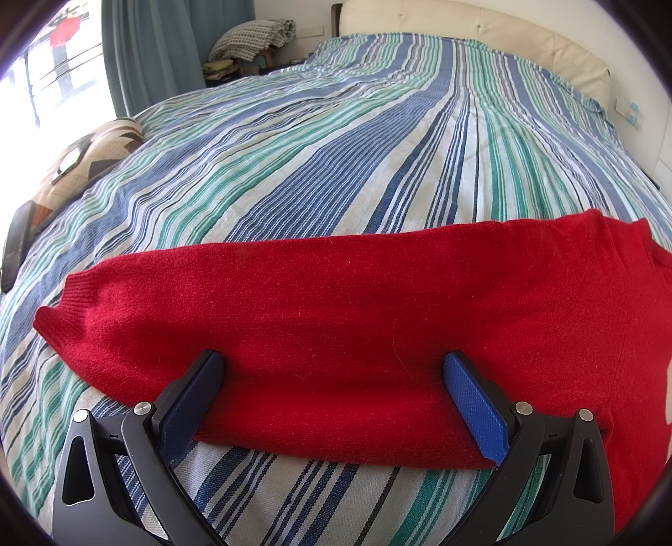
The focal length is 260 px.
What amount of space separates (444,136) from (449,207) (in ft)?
0.479

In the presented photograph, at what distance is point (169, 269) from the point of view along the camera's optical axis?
0.387ft

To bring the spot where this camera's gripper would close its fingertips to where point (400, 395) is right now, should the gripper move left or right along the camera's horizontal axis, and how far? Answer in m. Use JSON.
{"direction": "right", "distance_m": 0.025}

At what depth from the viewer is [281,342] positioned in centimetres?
9.3

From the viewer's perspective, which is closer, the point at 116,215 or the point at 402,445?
the point at 402,445

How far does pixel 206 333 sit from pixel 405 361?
79 mm

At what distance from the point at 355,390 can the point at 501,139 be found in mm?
327

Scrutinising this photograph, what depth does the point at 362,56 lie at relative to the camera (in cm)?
87.9

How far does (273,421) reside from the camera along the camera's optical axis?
0.078 metres

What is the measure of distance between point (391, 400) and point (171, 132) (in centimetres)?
45.6

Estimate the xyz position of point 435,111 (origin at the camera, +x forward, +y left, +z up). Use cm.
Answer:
(30.1, -15.5, 24.7)

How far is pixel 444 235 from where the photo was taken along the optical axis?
4.31 inches

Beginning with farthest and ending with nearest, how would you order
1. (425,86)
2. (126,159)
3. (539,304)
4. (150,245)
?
(425,86) → (126,159) → (150,245) → (539,304)

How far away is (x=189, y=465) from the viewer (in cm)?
6.6

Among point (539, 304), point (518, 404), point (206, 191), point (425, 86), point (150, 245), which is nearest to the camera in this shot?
point (518, 404)

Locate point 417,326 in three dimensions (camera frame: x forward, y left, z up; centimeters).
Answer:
(9.4, -3.3, -1.8)

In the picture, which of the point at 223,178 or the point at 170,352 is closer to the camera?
the point at 170,352

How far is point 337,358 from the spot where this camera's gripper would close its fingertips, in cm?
4.3

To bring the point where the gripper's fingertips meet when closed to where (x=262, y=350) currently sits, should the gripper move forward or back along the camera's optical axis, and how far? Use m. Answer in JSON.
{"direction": "back", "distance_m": 0.038}

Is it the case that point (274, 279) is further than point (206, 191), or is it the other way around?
point (206, 191)

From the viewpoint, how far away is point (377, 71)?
709 millimetres

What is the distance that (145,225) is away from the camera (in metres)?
0.162

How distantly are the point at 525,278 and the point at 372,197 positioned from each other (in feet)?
0.322

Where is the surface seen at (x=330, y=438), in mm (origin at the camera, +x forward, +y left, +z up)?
(72, 0, -51)

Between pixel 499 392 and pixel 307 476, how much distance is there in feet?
0.220

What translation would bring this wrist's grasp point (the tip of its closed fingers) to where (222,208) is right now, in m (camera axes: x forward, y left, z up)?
(0.023, 0.069, 0.080)

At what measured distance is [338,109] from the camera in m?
0.297
